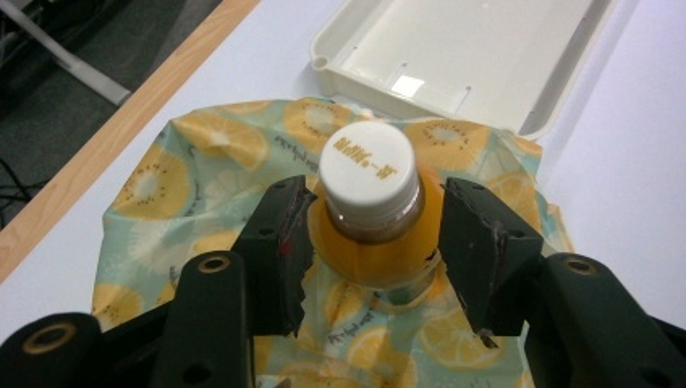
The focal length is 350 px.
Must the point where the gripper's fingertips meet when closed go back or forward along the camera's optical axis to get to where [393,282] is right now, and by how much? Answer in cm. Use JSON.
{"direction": "forward", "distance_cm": 2.2}

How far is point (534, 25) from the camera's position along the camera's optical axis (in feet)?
1.062

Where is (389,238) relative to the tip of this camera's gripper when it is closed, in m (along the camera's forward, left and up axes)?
(0.011, -0.007, -0.008)

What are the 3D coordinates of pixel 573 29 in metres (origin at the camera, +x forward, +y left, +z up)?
(0.314, -0.208, 0.148)

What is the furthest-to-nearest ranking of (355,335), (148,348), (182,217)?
1. (355,335)
2. (182,217)
3. (148,348)

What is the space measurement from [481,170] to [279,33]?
11.12 inches

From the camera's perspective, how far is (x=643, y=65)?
29.1 centimetres

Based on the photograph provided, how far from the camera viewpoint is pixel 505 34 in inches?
12.79

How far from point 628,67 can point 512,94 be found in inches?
3.88

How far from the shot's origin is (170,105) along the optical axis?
1.193ft

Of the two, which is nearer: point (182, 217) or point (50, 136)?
point (182, 217)

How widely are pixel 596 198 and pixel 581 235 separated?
0.105ft

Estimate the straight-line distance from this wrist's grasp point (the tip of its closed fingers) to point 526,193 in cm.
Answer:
11.7

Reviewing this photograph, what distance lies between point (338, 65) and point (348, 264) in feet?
0.834

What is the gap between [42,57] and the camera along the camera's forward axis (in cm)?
153.5

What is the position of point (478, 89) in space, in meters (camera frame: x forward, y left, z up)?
(0.305, -0.118, 0.091)

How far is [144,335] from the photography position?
0.066 m

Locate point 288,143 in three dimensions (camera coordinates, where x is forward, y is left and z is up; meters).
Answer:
(0.211, 0.033, 0.031)

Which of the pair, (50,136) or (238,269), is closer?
(238,269)

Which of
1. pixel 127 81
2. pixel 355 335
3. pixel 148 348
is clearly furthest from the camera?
pixel 127 81

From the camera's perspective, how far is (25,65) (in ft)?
5.029

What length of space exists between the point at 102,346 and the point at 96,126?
1574 mm

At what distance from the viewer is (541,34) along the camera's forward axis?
1.042 ft

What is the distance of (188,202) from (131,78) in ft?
4.870

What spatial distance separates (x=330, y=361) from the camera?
218 millimetres

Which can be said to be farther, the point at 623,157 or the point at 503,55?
the point at 503,55

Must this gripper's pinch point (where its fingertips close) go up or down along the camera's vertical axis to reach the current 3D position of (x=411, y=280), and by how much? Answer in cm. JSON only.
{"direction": "down", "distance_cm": 2.6}
